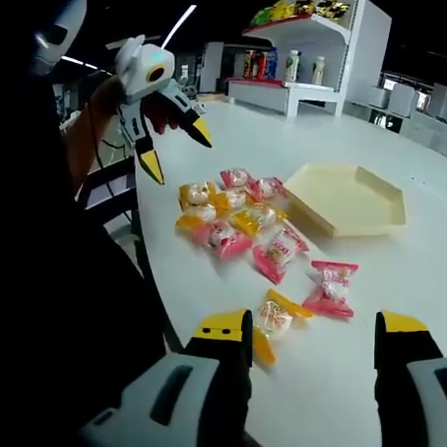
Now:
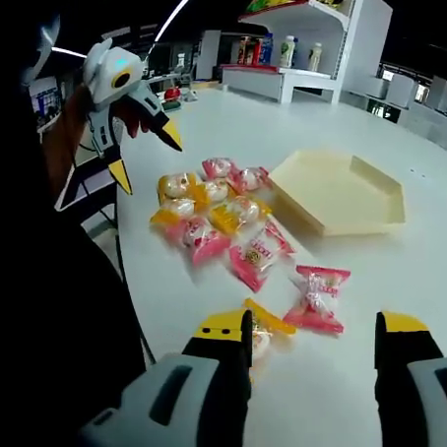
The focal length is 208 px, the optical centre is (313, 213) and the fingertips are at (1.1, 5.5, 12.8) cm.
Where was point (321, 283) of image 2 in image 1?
[334, 274]
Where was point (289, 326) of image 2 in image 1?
[307, 311]
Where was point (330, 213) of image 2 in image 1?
[339, 217]
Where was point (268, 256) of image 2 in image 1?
[287, 253]
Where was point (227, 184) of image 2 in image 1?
[245, 192]
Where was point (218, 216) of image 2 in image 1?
[239, 220]
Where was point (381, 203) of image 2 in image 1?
[384, 208]
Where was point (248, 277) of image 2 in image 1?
[269, 271]
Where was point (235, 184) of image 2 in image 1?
[253, 192]
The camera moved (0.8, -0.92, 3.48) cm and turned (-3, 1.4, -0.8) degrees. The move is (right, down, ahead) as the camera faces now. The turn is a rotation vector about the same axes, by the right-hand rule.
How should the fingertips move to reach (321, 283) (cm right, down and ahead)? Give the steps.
In image 1: (334, 274)
Lens distortion: small
With the camera's turn undone = (334, 274) rotated by (3, -1.4, 0.8) degrees = (328, 262)
Parallax in y = 262 - 283 = -21 px
Pixels from centre = 262 - 213 = 49 px
Depth = (focal length · move down - pixels from centre · move ahead) / parallax = (208 · (-0.92) - 49 · 3.48) / (-21) = (-191.36 - 170.52) / (-21) = -361.88 / (-21) = 17.2 cm
Right of the camera ≈ 0.7 cm
Down from the camera ≈ 6.0 cm
From the fingertips = (right, down, depth) - fingertips = (0.7, 6.0, 17.2) - (1.1, 5.5, 12.8) = (-0.4, 0.5, 4.4) cm
Between the fingers? no
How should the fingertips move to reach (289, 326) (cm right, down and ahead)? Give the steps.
In image 1: (307, 311)
Lens distortion: too large to triangulate
Estimated depth ≈ 14.9 cm
Right of the camera ≈ -1.9 cm
Down from the camera ≈ 9.1 cm
From the fingertips = (right, down, depth) - fingertips = (-1.9, 9.1, 14.9) - (1.1, 5.5, 12.8) = (-3.0, 3.6, 2.1) cm
Between the fingers? no
